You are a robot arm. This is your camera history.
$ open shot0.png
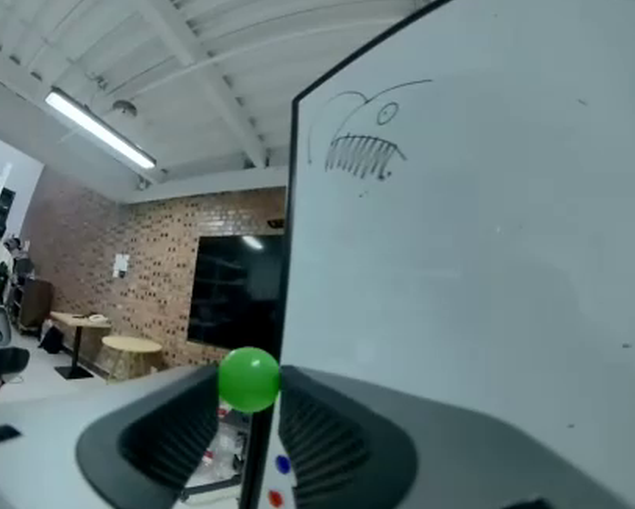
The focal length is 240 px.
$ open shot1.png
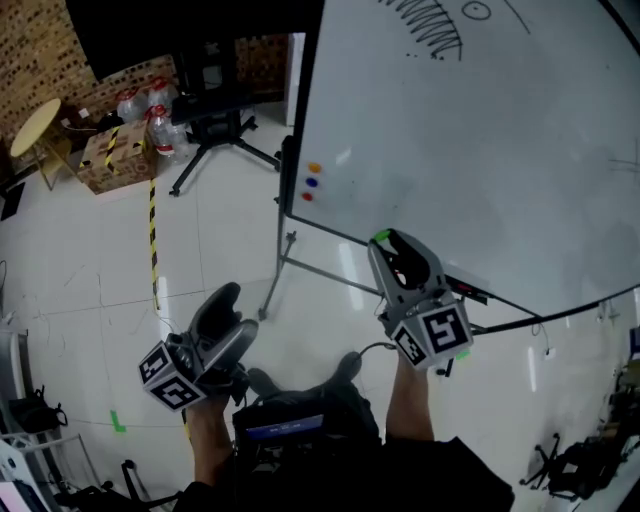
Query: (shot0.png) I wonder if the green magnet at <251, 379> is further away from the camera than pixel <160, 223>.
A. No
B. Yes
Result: A
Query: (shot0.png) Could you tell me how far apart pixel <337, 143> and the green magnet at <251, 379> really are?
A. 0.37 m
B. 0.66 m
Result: A
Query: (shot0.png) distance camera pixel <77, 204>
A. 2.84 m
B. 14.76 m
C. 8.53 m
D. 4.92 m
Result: A
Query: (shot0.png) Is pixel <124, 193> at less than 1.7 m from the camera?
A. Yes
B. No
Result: B
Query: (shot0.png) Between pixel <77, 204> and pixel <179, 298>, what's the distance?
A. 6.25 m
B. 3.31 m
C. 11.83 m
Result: B
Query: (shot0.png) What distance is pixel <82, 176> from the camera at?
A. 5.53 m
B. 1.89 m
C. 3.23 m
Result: B
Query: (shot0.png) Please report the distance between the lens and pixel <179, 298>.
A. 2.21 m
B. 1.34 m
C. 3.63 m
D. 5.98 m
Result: A
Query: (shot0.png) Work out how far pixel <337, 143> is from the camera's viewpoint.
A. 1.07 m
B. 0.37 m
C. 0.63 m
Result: B
